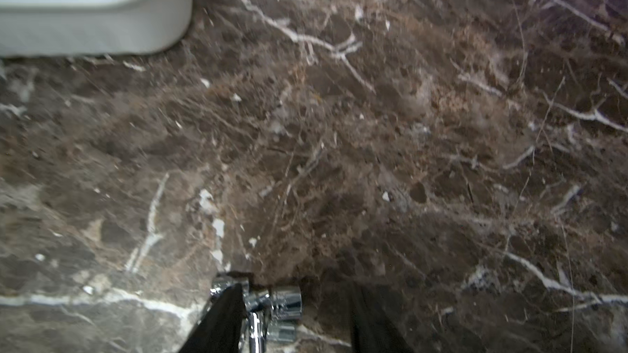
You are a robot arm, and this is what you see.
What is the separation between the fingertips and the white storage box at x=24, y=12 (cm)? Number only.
20.5
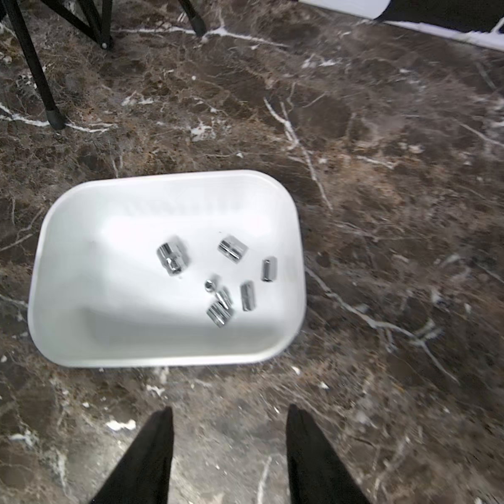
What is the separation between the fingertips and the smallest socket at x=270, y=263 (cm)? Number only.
22.1
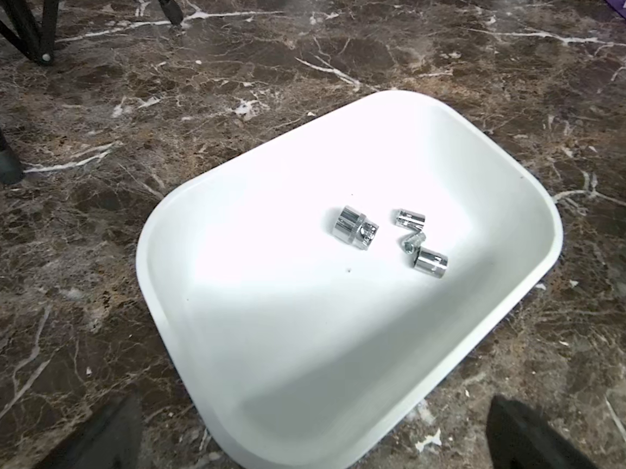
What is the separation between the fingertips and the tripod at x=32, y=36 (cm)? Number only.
40.5
